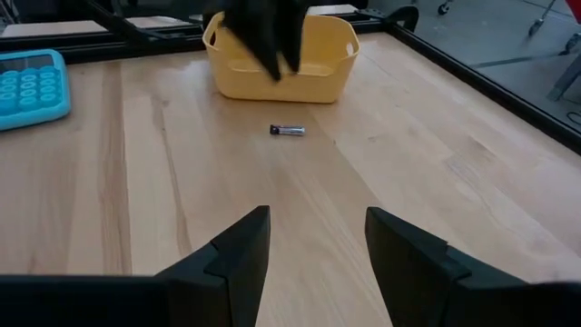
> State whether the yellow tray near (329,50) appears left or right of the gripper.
Easy: right.
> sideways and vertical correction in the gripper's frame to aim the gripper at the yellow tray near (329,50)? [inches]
Move the gripper 1.9 in to the right and 2.5 in up.
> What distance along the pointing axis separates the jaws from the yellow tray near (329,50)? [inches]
The yellow tray near (329,50) is 15.8 in ahead.
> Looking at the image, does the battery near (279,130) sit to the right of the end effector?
No.
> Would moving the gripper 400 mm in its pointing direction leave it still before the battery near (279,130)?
No.
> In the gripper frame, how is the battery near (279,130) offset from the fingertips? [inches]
In the end effector's own frame, reaching the battery near (279,130) takes a move of 1.1 in to the left, 1.2 in down and 10.2 in forward.
